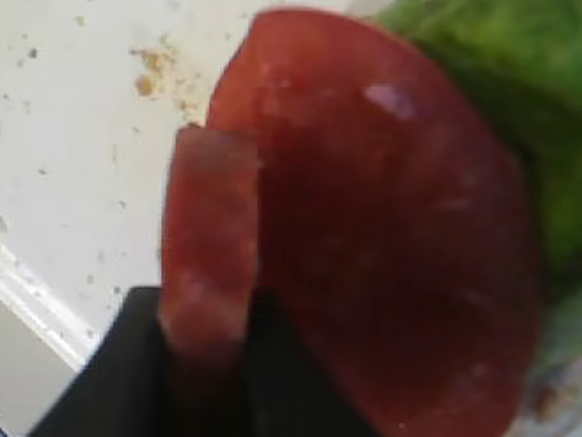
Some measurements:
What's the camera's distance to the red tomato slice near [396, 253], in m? 0.140 m
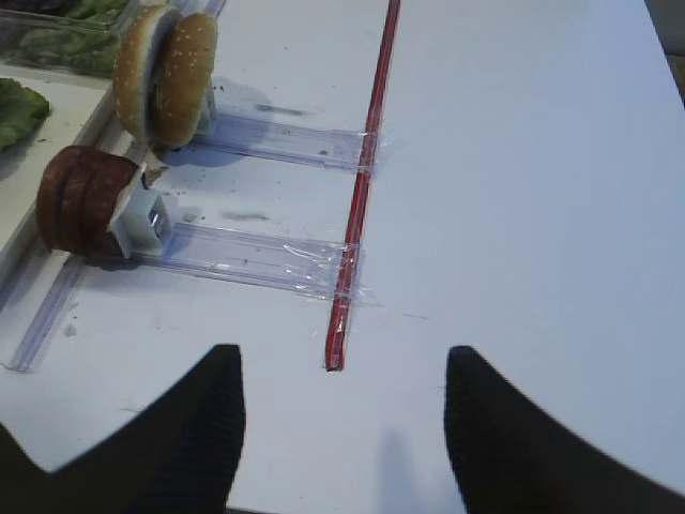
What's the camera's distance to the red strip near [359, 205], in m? 0.370 m
